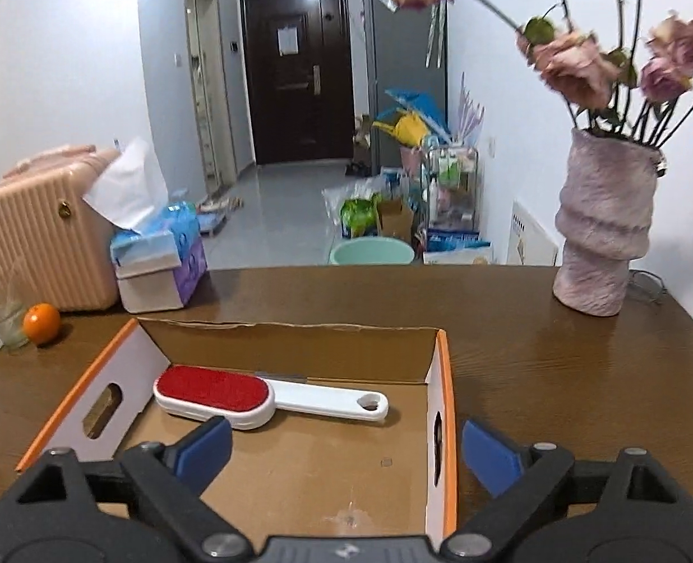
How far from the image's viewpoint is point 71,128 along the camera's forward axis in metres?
2.360

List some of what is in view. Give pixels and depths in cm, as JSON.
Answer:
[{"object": "box", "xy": [446, 397], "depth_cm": 29.0}]

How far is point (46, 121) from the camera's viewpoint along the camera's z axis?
7.599 ft

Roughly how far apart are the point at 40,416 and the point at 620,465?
0.532m

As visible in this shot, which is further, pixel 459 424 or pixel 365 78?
pixel 365 78

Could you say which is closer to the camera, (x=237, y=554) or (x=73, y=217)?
(x=237, y=554)

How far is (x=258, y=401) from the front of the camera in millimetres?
355

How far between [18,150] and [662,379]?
3.747 m

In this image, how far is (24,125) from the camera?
2.309m

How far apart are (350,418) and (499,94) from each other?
161.3 cm

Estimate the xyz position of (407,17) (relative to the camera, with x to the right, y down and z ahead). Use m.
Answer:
(0.412, -1.839, 2.438)

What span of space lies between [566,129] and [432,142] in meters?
1.254

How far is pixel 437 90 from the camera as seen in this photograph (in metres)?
2.677

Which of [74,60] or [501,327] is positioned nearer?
[501,327]

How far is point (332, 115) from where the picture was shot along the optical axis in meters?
4.437

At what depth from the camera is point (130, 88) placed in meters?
2.269

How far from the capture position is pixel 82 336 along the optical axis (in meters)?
0.515

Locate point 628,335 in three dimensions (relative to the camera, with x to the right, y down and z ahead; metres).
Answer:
(0.367, 0.060, 0.449)
